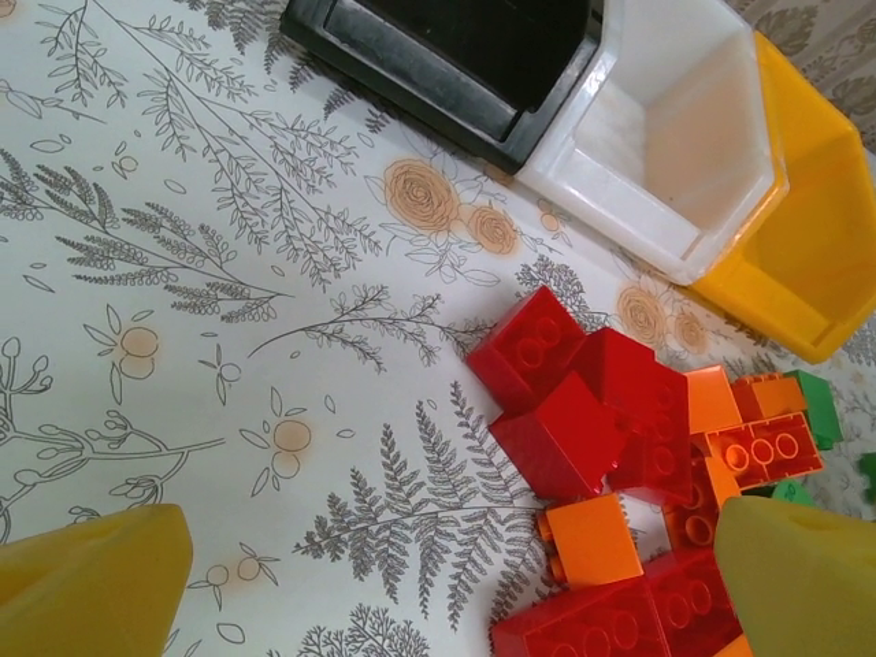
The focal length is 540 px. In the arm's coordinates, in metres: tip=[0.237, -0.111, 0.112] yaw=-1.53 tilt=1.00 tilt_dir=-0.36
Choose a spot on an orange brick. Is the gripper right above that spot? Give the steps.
Orange brick: pixel (589, 533)
Where the gripper would land: (292, 549)
Gap right in the image ≈ 0.110 m
Gap up in the image ≈ 0.006 m
Image right, in the arm's axes = (cos(yaw), sin(yaw)) = (cos(-1.53), sin(-1.53)) = (0.041, -0.999)
Image up, in the arm's axes = (-sin(yaw), cos(yaw)) = (0.999, 0.041)
Move = gap right × image right + gap up × image up = 0.110 × (0.041, -0.999) + 0.006 × (0.999, 0.041) = (0.011, -0.110) m
Target = tip + move = (0.237, -0.111) + (0.011, -0.110) = (0.248, -0.221) m
Distance to move = √(0.011² + (-0.110)²) = 0.111 m
Lined up (within 0.02 m)? 0.111 ≥ 0.02, so no
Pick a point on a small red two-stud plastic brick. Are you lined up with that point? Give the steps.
Small red two-stud plastic brick: pixel (524, 356)
Where the gripper would land: (292, 549)
Gap right in the image ≈ 0.084 m
Gap up in the image ≈ 0.076 m
Image right, in the arm's axes = (cos(yaw), sin(yaw)) = (cos(-1.53), sin(-1.53)) = (0.041, -0.999)
Image up, in the arm's axes = (-sin(yaw), cos(yaw)) = (0.999, 0.041)
Move = gap right × image right + gap up × image up = 0.084 × (0.041, -0.999) + 0.076 × (0.999, 0.041) = (0.079, -0.081) m
Target = tip + move = (0.237, -0.111) + (0.079, -0.081) = (0.316, -0.192) m
Distance to move = √(0.079² + (-0.081)²) = 0.113 m
Lined up (within 0.02 m)? 0.113 ≥ 0.02, so no
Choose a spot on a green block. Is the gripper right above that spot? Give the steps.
Green block: pixel (823, 418)
Where the gripper would land: (292, 549)
Gap right in the image ≈ 0.291 m
Gap up in the image ≈ 0.071 m
Image right, in the arm's axes = (cos(yaw), sin(yaw)) = (cos(-1.53), sin(-1.53)) = (0.041, -0.999)
Image up, in the arm's axes = (-sin(yaw), cos(yaw)) = (0.999, 0.041)
Move = gap right × image right + gap up × image up = 0.291 × (0.041, -0.999) + 0.071 × (0.999, 0.041) = (0.083, -0.288) m
Target = tip + move = (0.237, -0.111) + (0.083, -0.288) = (0.320, -0.399) m
Distance to move = √(0.083² + (-0.288)²) = 0.300 m
Lined up (within 0.02 m)? 0.300 ≥ 0.02, so no
